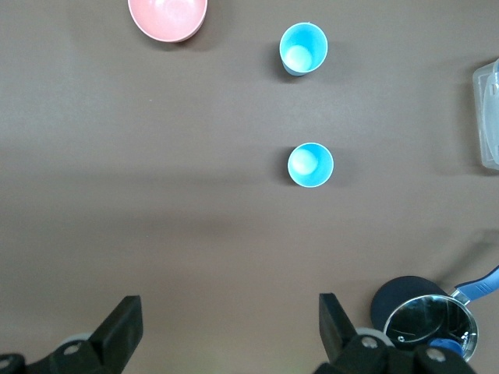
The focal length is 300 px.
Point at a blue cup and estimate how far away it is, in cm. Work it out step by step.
Pixel: (304, 42)
Opposite edges: (280, 49), (327, 49)
Apparent size = 327 - 280 = 47 px
True size ≈ 8.0 cm
Depth = focal length · true size / apparent size = 300 · 8.0 / 47 = 51.1 cm
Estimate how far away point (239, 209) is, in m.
0.616
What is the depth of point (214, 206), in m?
0.618
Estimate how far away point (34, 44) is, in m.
0.578
